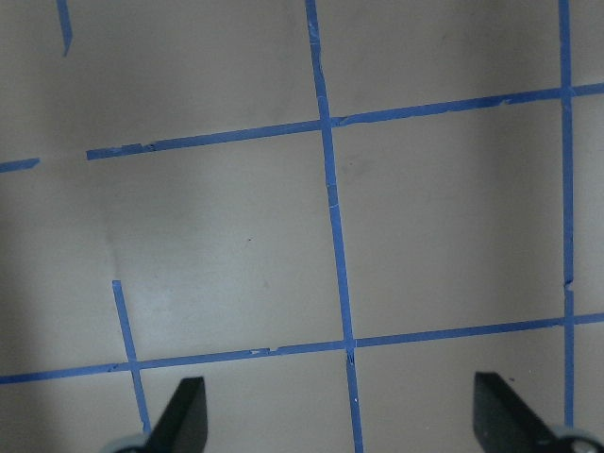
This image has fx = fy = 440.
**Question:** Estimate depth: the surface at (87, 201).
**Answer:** 0.465 m

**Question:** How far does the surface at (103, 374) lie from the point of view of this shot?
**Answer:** 0.503 m

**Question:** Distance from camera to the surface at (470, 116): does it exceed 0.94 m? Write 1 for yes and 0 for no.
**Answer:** 0

